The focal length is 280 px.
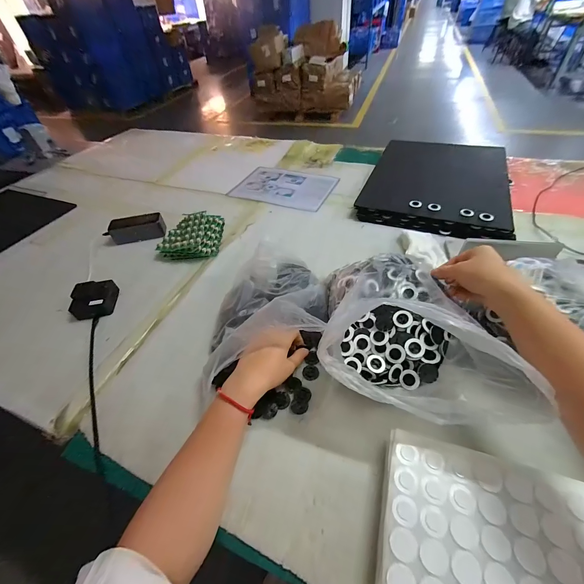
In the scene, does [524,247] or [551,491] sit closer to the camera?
[551,491]

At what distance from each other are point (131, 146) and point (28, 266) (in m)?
0.781

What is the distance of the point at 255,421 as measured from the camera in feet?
1.360

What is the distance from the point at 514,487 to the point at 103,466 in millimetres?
523

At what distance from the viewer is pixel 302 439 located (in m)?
0.402

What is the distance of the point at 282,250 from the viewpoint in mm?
665

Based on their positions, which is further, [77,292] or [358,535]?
[77,292]

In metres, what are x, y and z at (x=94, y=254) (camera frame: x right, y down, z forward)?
(-0.478, -0.090, 0.677)

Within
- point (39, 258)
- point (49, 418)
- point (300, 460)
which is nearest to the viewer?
point (300, 460)

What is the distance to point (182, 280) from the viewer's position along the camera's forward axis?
645 millimetres

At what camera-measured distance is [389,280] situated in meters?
0.453

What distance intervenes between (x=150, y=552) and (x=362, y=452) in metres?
0.266

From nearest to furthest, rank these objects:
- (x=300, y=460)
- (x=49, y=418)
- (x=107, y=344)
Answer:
(x=300, y=460) < (x=49, y=418) < (x=107, y=344)

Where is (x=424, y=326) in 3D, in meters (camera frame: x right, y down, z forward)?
(0.192, 0.050, 0.405)

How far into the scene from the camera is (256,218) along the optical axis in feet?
2.554

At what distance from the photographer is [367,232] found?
0.706 metres

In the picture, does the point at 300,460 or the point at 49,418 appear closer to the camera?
the point at 300,460

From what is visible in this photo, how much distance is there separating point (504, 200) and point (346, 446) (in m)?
0.693

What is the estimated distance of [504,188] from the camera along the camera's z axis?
714 mm

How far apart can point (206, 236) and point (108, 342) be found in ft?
1.032

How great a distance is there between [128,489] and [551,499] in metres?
0.518

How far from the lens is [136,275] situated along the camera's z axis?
2.157 ft

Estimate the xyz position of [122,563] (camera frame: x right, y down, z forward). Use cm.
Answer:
(-16.5, 26.5, 27.3)
